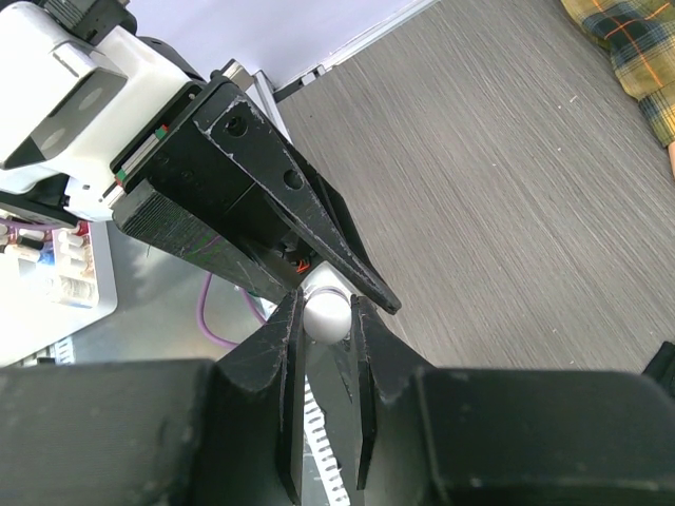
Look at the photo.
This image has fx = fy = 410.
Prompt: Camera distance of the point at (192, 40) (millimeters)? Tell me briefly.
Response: Close to 577 mm.

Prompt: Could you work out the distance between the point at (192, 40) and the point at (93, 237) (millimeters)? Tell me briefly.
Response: Roughly 339 mm in a straight line.

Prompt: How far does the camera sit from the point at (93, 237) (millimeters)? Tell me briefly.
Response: About 651 mm from the camera.

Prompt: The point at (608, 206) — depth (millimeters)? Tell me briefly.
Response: Close to 440 mm.

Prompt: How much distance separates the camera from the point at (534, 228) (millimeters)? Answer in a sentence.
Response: The point at (534, 228) sits about 461 mm away.

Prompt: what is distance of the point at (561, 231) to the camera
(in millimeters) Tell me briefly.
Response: 450 mm from the camera.

